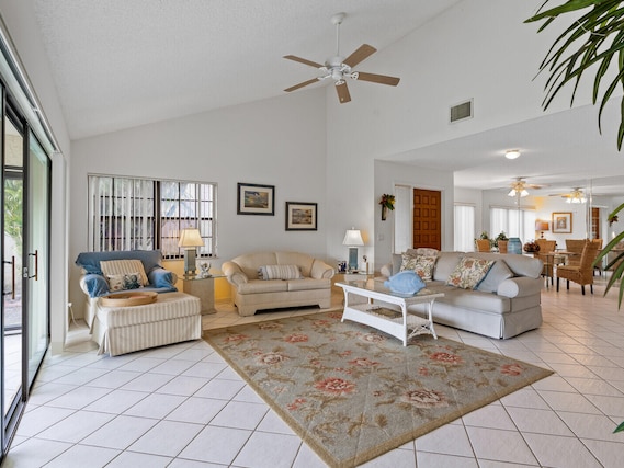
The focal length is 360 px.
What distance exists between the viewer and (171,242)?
5.64 m

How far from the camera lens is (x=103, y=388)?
2.80m

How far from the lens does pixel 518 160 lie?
609 centimetres

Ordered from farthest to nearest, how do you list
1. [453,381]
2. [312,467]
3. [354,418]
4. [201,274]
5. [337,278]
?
[337,278], [201,274], [453,381], [354,418], [312,467]

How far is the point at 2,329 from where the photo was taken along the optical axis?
2019 millimetres

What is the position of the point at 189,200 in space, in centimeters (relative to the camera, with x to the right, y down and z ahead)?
(-195, -54, 580)

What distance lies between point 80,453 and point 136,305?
5.50ft

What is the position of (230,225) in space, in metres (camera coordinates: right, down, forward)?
(-1.36, -0.15, 6.13)

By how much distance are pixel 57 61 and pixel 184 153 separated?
2.97 m

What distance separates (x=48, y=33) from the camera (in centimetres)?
239

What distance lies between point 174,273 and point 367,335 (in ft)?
9.42

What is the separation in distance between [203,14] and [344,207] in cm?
440

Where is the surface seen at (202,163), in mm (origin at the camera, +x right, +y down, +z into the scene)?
(-1763, -1132, 5872)

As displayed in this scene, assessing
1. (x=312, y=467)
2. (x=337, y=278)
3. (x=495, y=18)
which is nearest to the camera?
(x=312, y=467)

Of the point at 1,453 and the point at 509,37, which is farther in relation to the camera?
the point at 509,37

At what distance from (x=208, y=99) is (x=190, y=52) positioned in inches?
74.2

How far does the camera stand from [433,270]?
5.03 metres

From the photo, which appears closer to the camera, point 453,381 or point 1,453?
point 1,453

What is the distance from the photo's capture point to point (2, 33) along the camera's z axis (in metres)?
1.56

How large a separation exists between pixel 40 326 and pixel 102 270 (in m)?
1.13

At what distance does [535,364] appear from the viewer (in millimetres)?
3139

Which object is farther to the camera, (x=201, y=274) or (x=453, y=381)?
(x=201, y=274)

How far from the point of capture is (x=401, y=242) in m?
6.71
